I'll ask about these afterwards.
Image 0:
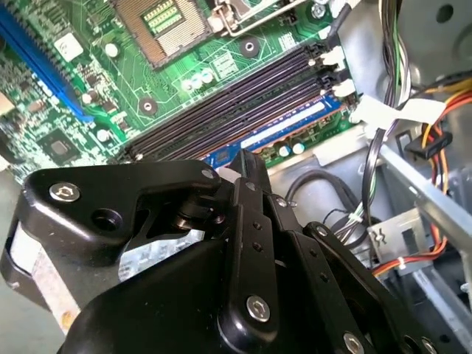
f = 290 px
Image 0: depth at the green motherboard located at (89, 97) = 184 mm
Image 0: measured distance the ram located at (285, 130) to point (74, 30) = 136 mm
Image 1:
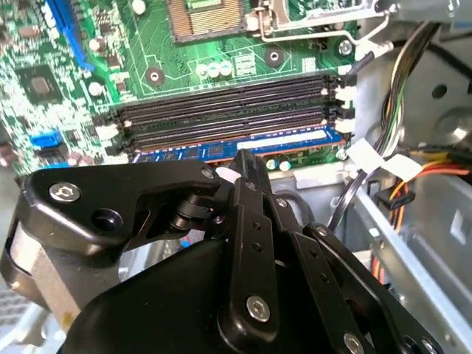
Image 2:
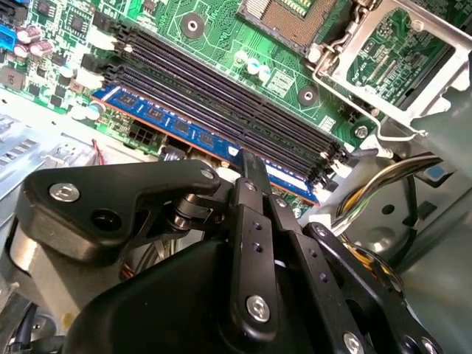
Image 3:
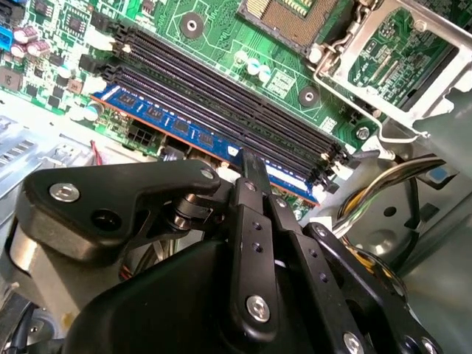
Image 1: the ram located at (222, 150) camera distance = 179 mm
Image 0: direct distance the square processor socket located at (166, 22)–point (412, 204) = 194 mm
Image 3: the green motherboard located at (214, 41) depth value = 153 mm
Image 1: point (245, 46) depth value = 175 mm
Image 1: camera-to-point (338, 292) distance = 81 mm
